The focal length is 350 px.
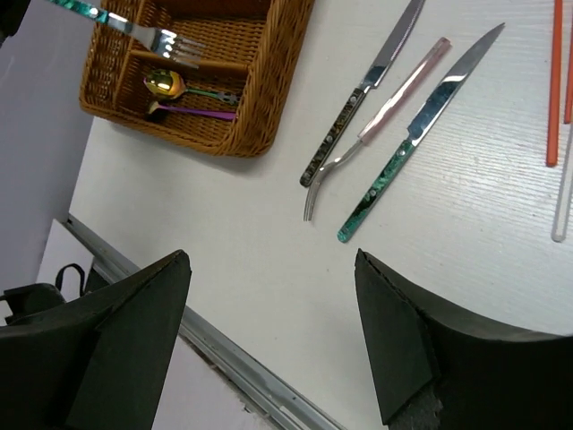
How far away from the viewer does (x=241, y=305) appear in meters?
0.428

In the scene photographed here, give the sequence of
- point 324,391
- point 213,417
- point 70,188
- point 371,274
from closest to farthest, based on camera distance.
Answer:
1. point 371,274
2. point 324,391
3. point 213,417
4. point 70,188

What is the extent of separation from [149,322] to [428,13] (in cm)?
36.6

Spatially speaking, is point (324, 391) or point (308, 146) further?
point (308, 146)

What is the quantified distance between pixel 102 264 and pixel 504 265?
0.607 metres

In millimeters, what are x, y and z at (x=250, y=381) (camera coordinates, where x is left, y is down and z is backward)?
(44, 191, -416)

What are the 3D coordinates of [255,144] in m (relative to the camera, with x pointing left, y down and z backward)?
(0.036, -0.088, -0.409)

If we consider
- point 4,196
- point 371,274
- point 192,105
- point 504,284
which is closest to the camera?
point 371,274

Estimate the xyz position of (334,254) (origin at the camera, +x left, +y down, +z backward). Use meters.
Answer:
(-0.049, 0.036, -0.364)

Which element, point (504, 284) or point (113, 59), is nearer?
point (504, 284)

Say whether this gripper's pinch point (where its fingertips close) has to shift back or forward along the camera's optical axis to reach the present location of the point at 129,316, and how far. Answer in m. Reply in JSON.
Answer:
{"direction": "back", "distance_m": 0.057}

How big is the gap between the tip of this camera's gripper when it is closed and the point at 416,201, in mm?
216

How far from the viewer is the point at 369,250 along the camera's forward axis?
13.52 inches

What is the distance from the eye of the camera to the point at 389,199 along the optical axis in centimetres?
33.7

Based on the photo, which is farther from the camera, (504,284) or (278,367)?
(278,367)

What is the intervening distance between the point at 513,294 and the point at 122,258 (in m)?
0.550

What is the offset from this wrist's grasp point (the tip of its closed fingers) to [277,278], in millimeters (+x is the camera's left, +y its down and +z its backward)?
(4, 49, -252)

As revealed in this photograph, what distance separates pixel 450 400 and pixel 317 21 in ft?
1.401

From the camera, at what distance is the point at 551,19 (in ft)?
0.905

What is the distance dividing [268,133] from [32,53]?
507 mm

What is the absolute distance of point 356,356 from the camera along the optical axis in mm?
341

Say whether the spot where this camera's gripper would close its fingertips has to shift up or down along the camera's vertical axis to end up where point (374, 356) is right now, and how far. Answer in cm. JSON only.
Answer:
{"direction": "down", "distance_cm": 2.9}

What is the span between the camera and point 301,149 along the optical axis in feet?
1.310

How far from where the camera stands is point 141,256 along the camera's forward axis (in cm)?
55.4

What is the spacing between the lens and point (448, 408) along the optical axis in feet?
0.226

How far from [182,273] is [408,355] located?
0.292 ft

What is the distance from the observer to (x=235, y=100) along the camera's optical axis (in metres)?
0.449
